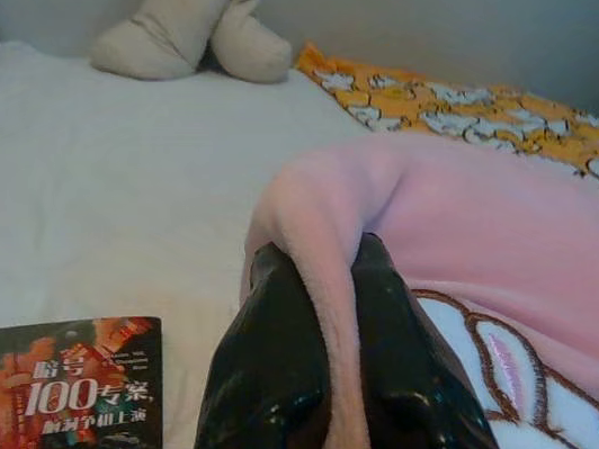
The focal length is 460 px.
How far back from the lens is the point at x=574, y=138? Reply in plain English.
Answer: The point at x=574, y=138 lies at roughly 43.0 inches from the camera.
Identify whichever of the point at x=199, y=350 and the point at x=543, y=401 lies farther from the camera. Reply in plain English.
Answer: Ranking the point at x=199, y=350 and the point at x=543, y=401 by depth, the farther comes out as the point at x=199, y=350.
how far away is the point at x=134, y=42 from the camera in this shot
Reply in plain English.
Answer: The estimated depth of the point at x=134, y=42 from the camera is 39.7 inches.
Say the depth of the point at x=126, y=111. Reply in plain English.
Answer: The point at x=126, y=111 appears at a camera distance of 32.8 inches.
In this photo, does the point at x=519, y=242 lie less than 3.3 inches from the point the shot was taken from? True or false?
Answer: False
